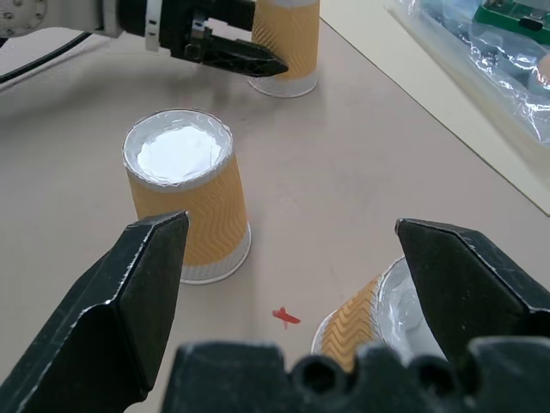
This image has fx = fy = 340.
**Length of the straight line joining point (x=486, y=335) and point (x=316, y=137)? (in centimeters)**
24 cm

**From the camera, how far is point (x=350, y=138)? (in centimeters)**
29 cm

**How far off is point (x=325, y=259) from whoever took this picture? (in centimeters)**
22 cm

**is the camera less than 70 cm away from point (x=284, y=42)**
Yes

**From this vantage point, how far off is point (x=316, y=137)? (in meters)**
0.29 m

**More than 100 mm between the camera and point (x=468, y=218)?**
Yes

